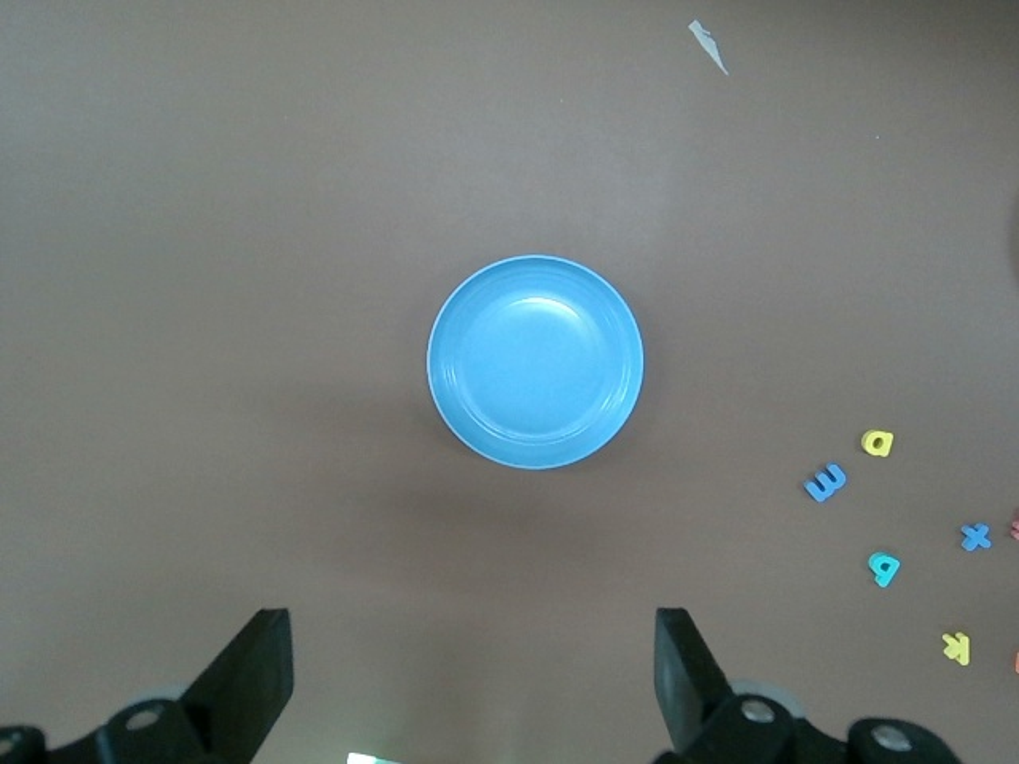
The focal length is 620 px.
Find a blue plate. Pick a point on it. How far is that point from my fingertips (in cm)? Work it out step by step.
Where the fingertips would meet: at (475, 622), depth ≈ 16.4 cm
Blue plate: at (535, 350), depth ≈ 58.0 cm
Forward = object depth - fingertip depth = 58.0 - 16.4 = 41.6 cm
Right of the fingertips ≈ 3.0 cm
Down from the fingertips ≈ -9.8 cm
Total distance = √(forward² + right² + down²) = √(41.6² + 3.0² + (-9.8)²) = 42.8 cm
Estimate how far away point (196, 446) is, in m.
0.610
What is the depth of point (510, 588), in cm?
62.9
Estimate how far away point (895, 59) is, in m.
0.541
